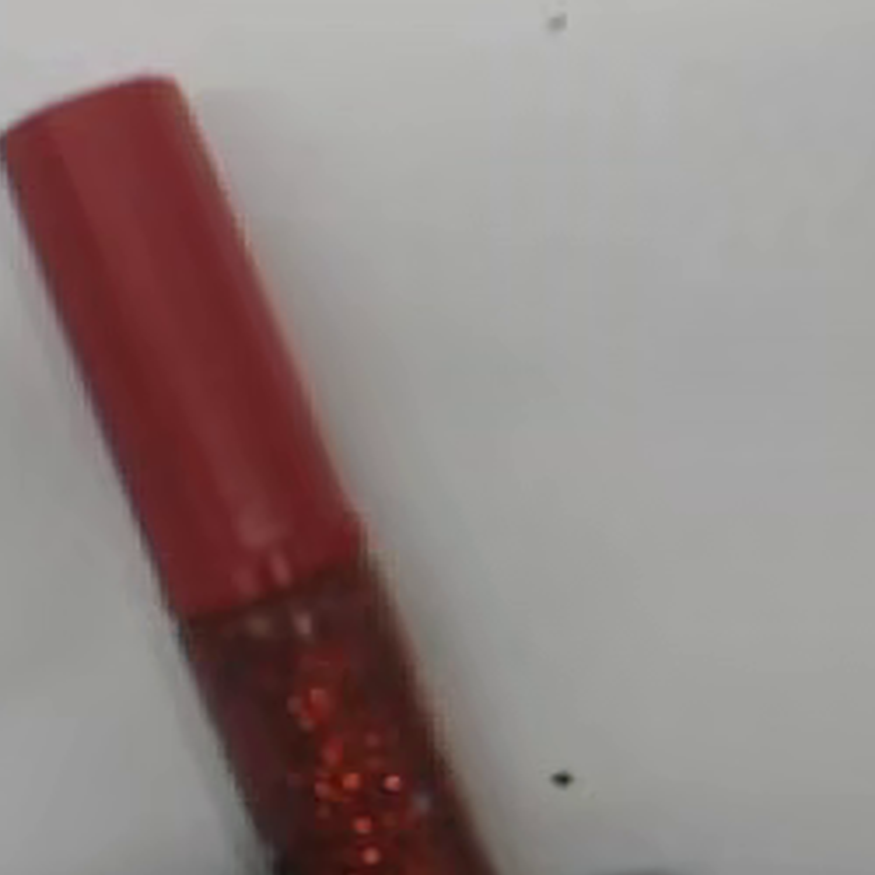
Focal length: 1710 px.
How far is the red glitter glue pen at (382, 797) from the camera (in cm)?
11.0
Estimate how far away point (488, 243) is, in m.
0.12
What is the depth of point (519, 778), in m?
0.12
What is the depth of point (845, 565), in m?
0.12
